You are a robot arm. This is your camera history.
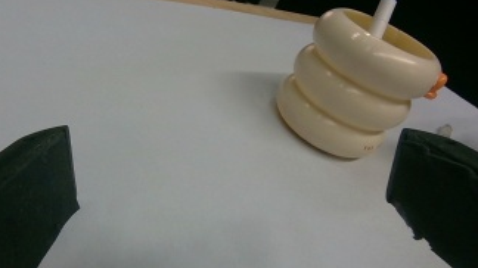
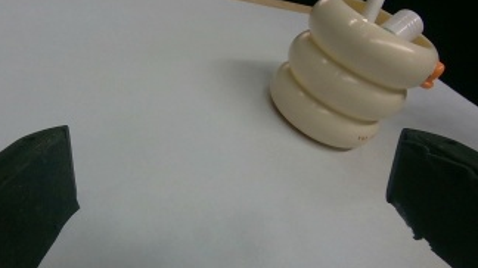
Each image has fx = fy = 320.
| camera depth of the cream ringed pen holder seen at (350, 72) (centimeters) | 23 |
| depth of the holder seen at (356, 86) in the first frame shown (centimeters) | 24 |
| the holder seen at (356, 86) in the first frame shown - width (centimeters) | 10 |
